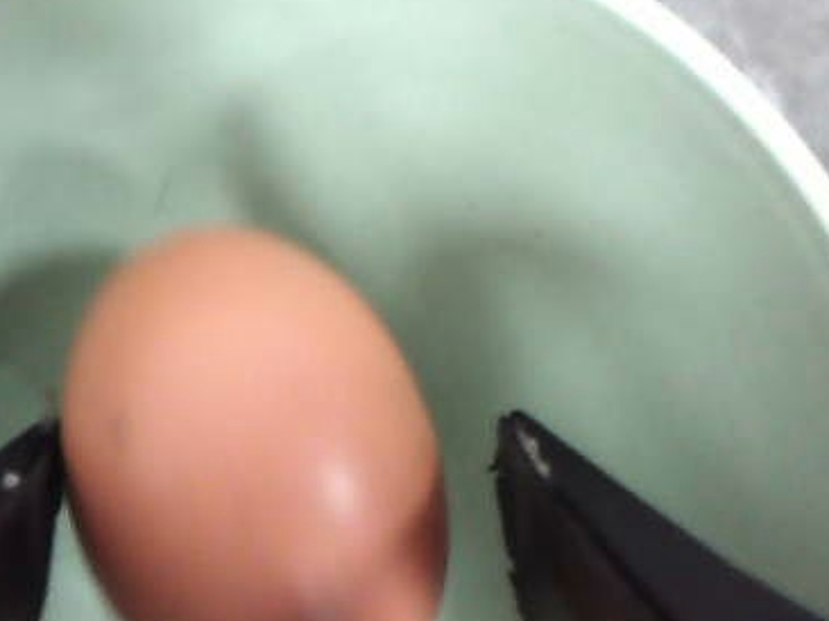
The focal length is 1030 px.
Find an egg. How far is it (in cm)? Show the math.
Position in the image: (252, 474)
Edge pixels: (70, 507), (438, 454)
Span in pixels = √((438 − 70)² + (507 − 454)²) = 372 px
True span ≈ 4.0 cm
Distance from the camera = focal length × true span / span in pixels = 1030 × 4.0 / 372 = 11.1 cm
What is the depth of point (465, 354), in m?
0.148
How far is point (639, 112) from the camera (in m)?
0.113
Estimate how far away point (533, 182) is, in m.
0.128
